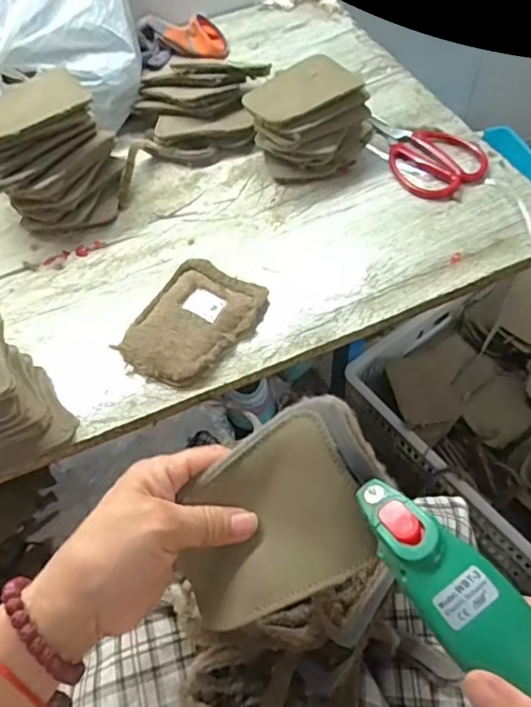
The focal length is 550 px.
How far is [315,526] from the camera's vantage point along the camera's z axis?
0.302 metres

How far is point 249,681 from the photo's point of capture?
381 millimetres

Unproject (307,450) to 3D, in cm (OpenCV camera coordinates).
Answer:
(2.3, 5.3, 30.4)

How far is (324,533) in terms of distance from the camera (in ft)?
0.985

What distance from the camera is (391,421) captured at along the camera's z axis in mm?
844

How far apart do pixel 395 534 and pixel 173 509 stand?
11.2cm

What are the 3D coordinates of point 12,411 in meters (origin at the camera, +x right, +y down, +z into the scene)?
(-0.182, 0.042, 0.400)

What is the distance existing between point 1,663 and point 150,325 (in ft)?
0.990

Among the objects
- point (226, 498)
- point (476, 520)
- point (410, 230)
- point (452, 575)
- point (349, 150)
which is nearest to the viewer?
point (452, 575)

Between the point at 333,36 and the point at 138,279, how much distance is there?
0.512 m

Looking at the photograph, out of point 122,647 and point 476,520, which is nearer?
point 122,647

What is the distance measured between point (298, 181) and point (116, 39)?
0.274 meters

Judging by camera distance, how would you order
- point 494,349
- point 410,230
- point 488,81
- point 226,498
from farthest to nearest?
point 488,81, point 494,349, point 410,230, point 226,498

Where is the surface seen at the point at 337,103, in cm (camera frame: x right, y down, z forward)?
(7.6, -26.4, 58.6)

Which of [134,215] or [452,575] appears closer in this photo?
[452,575]

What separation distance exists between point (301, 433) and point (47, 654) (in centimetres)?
16.1

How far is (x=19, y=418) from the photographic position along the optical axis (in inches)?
16.06

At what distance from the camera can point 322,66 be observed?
618 millimetres

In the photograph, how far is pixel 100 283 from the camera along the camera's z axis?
555 mm

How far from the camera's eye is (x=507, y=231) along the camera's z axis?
56.1 cm

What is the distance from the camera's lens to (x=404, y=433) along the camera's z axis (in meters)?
0.821

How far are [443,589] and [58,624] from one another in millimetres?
177

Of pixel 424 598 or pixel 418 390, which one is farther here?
pixel 418 390
